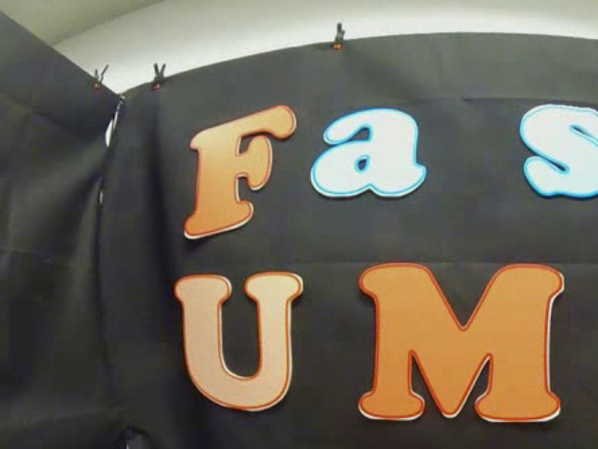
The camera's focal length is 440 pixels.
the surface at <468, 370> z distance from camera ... 24.6 in.
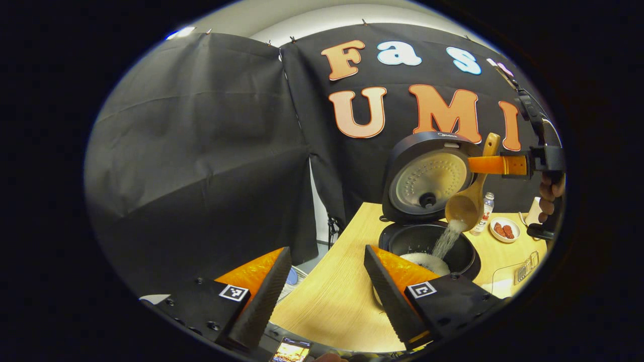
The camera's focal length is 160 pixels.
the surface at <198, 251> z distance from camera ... 16.5 in.
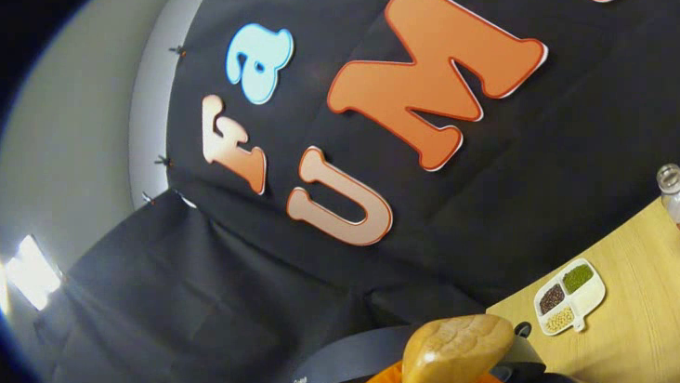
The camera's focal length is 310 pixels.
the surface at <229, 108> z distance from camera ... 28.6 in.
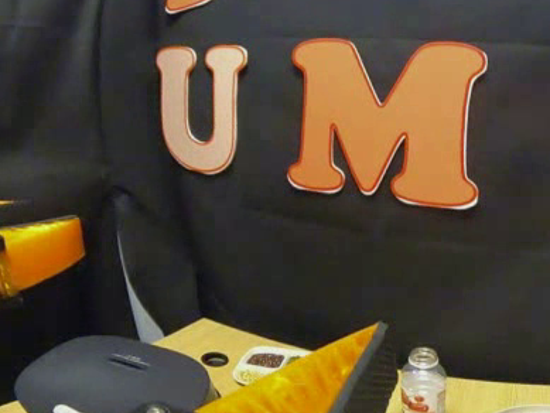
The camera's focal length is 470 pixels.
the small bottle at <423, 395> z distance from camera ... 20.3 in.
